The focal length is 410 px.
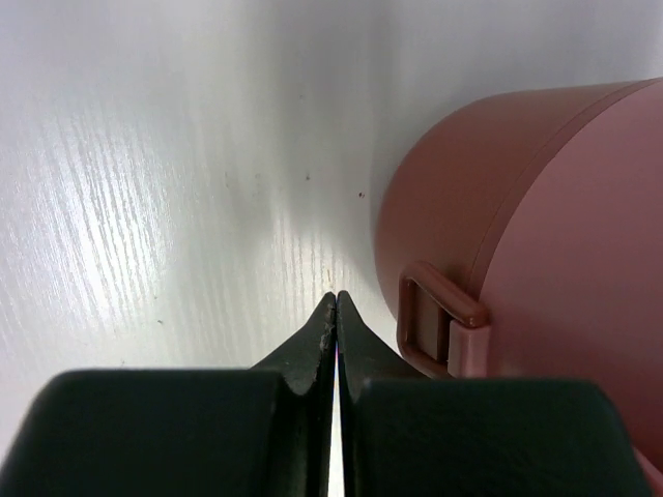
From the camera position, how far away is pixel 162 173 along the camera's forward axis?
17.1cm

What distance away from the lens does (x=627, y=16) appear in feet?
0.722

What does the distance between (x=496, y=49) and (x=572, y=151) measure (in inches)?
5.16

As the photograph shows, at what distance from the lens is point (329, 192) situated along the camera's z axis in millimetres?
198

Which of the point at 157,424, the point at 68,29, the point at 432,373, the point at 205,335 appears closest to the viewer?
the point at 157,424

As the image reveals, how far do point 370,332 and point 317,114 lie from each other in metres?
0.117

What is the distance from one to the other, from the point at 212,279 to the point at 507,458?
178 millimetres

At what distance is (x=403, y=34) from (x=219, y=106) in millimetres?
90

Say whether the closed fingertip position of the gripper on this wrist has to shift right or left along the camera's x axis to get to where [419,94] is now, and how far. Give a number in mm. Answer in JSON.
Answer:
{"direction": "right", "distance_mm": 41}

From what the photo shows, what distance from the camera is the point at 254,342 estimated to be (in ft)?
0.688

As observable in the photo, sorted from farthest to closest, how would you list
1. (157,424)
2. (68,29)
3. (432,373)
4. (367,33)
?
(367,33) → (68,29) → (432,373) → (157,424)

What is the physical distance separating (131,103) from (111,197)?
3.9cm

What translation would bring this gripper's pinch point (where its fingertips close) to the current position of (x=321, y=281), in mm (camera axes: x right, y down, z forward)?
(-6, -2, 62)

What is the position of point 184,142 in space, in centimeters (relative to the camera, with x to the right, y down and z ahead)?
(-6.4, -4.5, 17.1)

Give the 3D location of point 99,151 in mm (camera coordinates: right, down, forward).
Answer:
(-95, -40, 162)

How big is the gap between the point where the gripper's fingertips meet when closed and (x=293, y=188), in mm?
66

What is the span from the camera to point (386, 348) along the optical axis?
0.091 metres

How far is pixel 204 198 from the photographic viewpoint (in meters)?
0.180

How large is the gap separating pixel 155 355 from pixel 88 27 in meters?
0.142

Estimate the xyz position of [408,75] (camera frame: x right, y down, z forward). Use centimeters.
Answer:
(3.4, -8.3, 19.2)

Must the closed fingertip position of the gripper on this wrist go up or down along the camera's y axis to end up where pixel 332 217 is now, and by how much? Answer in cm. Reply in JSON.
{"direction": "up", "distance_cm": 3.5}

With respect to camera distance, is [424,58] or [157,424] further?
[424,58]

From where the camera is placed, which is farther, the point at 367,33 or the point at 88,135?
the point at 367,33

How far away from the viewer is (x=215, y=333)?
0.663 feet

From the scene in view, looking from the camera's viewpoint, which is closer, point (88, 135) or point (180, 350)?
point (88, 135)

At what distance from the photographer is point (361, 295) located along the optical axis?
221 millimetres

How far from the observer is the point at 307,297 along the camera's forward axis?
0.212 metres
